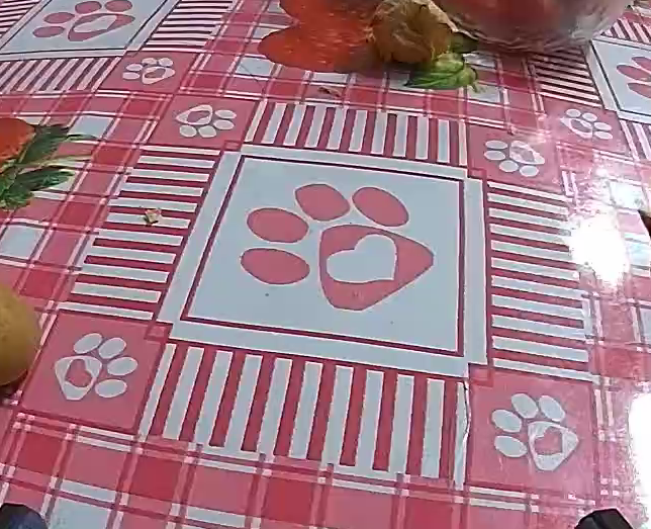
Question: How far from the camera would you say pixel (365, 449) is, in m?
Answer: Pixel (365, 449) sits about 0.122 meters away.

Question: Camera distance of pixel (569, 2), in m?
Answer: Looks like 0.219 meters.

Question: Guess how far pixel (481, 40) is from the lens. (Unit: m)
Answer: Roughly 0.238 meters from the viewpoint.

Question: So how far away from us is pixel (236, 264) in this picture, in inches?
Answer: That's 6.1 inches.

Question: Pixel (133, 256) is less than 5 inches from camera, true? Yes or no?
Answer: no

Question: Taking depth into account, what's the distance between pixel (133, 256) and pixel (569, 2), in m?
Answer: The distance is about 0.189 meters.

